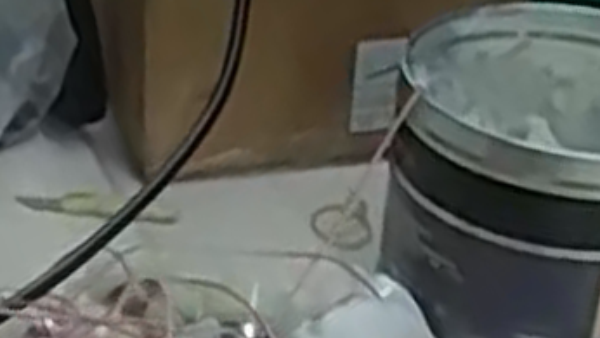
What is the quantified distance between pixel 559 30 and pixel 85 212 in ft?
0.714

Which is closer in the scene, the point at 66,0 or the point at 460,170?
the point at 460,170

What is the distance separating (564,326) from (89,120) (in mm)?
268

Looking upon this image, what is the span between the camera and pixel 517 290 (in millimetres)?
507

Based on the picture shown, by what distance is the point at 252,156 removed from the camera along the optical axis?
629 mm

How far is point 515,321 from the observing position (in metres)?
0.511

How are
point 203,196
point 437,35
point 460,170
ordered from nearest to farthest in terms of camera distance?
1. point 460,170
2. point 437,35
3. point 203,196

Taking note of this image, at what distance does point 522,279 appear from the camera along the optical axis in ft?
1.658

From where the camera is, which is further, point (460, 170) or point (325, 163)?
point (325, 163)

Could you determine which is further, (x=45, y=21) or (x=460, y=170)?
(x=45, y=21)

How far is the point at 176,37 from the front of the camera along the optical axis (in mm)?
583

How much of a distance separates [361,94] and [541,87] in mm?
83

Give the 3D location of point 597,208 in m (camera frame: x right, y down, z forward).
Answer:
(0.103, 0.014, 0.483)

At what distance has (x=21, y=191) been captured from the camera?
23.78 inches

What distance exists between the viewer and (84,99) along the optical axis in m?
0.665

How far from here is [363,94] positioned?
2.058 ft

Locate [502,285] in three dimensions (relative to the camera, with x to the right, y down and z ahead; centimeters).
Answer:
(7.4, 4.3, 50.9)

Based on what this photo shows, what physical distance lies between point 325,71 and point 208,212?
0.083m

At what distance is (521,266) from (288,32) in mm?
161

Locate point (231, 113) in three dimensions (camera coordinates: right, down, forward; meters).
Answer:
(-0.031, -0.025, 0.621)

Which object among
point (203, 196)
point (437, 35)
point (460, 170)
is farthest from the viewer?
point (203, 196)

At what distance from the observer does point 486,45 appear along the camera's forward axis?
0.581 metres
